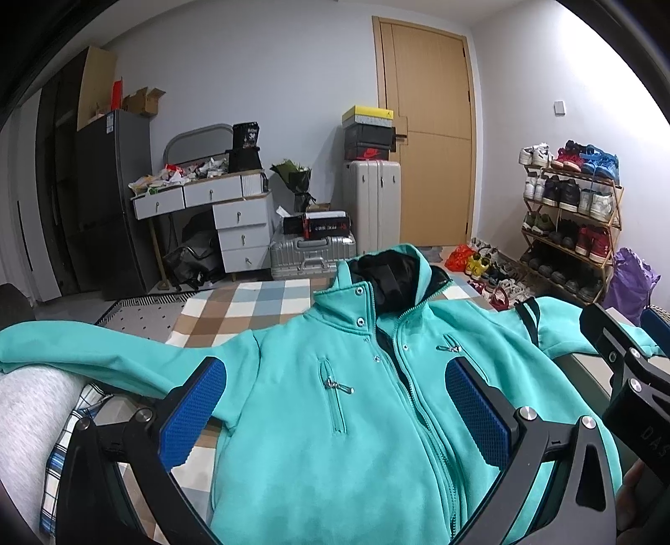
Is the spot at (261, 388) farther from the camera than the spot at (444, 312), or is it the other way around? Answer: the spot at (444, 312)
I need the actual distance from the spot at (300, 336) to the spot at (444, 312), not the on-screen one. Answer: 26.6 cm
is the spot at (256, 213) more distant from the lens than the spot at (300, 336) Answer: yes
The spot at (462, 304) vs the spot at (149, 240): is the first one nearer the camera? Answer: yes
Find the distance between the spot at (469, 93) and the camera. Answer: 153.3 cm
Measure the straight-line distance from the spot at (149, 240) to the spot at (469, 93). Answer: 285.1 cm
